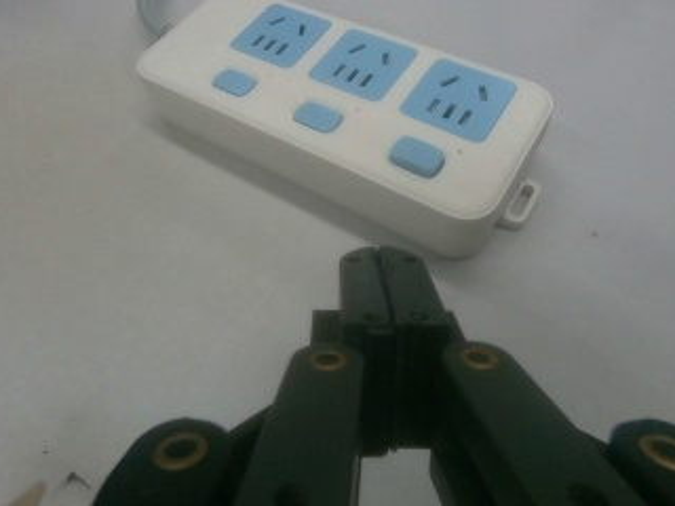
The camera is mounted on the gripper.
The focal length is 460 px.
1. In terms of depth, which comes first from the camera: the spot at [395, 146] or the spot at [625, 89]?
The spot at [395, 146]
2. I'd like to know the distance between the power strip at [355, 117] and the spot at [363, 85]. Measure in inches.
About 0.7 inches
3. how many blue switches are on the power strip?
Three switches
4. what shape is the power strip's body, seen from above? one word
Rectangular
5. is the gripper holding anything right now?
No, the jaws are closed with nothing between them.
